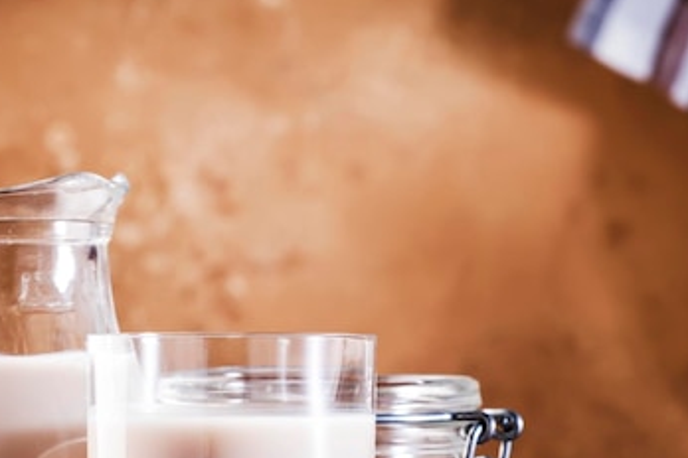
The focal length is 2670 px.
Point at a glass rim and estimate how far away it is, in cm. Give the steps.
Position in the image: (236, 334)
Edge pixels: (89, 334), (374, 336)
Apparent span = √((374 - 89)² + (336 - 334)²) = 285 px
Physical span ≈ 7.8 cm
Depth = focal length · physical span / apparent span = 2670 · 7.8 / 285 = 73.1 cm
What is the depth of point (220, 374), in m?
0.731
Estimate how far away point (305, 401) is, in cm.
74.1
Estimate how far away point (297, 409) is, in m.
0.740
